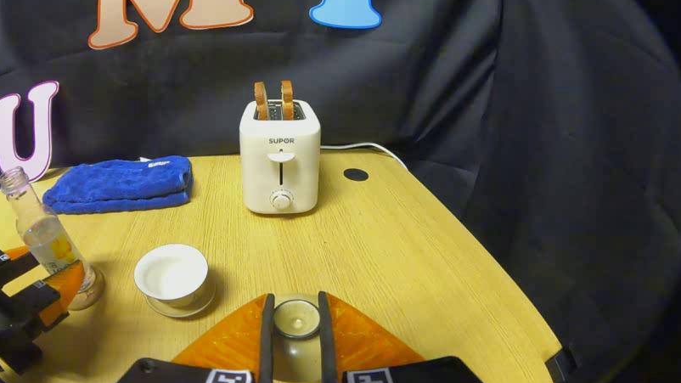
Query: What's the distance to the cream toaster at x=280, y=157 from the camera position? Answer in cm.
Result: 37.4
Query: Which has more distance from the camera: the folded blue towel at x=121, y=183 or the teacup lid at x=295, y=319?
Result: folded blue towel
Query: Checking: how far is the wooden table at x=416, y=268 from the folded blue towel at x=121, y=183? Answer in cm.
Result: 57.1
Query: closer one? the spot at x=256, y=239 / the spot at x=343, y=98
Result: spot at x=256, y=239
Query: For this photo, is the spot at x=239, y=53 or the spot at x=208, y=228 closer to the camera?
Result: spot at x=208, y=228
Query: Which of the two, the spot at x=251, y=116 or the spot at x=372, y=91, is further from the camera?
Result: spot at x=372, y=91
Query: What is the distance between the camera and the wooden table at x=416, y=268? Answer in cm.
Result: 37.8
